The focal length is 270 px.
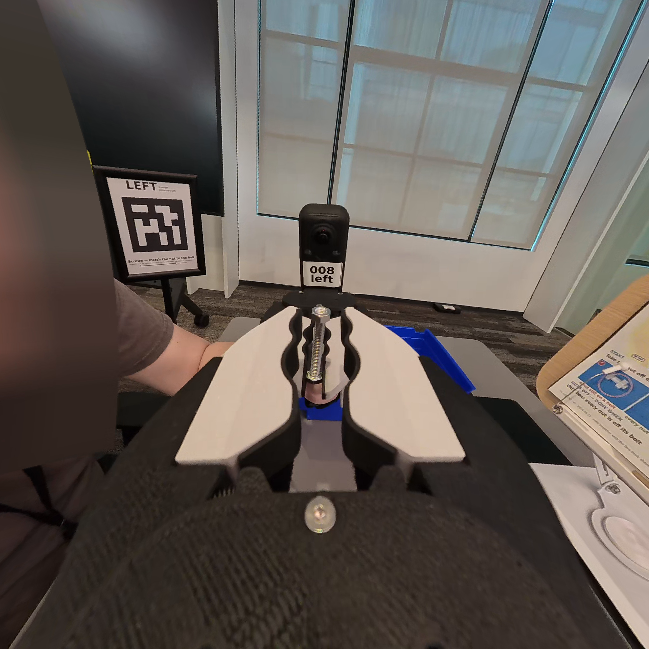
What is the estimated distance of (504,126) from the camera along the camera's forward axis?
8.171 feet

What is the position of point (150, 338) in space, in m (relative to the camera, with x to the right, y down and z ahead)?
(-0.257, 0.020, 0.403)

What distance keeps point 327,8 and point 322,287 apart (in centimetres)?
305.7

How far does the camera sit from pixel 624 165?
2336 millimetres

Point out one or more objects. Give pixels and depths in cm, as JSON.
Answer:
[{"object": "blue bin", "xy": [426, 345], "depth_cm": 62.7}]

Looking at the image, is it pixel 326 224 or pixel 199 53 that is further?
pixel 199 53

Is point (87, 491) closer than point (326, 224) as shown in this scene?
No

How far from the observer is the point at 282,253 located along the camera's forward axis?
114.18 inches

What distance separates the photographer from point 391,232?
2.834m

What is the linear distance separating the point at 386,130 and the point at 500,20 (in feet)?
3.640

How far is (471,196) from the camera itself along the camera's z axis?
9.008 ft

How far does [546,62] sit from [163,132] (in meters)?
3.118

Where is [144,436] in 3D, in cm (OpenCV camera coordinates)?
(-4.5, 2.8, 6.8)

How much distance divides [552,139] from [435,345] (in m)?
3.234

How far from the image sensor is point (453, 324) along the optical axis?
9.129 ft

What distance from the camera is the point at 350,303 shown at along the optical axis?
0.836 ft

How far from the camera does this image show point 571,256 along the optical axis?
8.965ft

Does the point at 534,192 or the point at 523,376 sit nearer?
the point at 523,376
